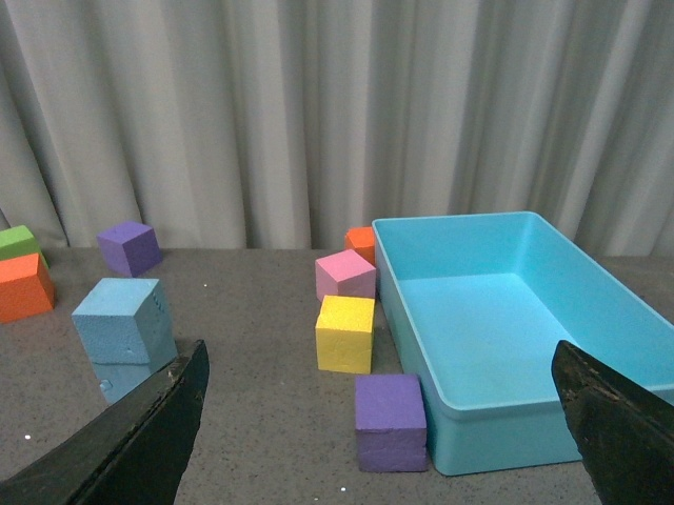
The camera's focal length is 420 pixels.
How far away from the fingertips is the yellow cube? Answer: 34.2cm
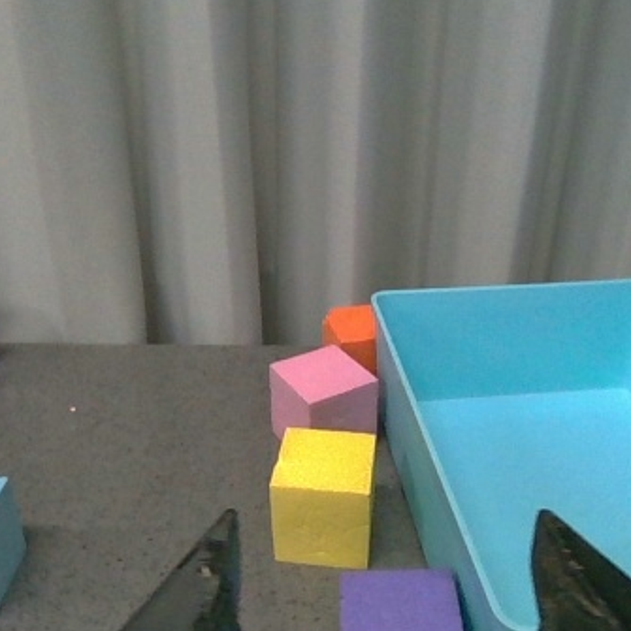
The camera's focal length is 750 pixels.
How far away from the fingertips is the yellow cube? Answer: 34.2cm
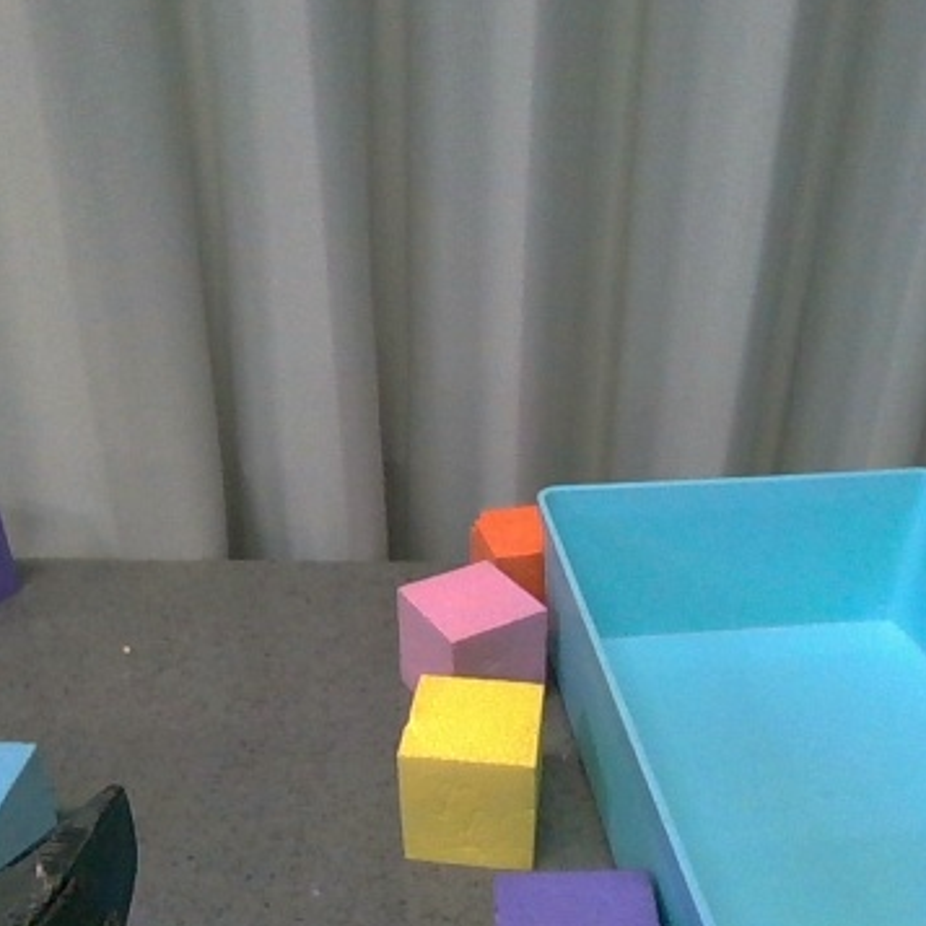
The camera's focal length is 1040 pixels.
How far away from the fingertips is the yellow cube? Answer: 34.2cm
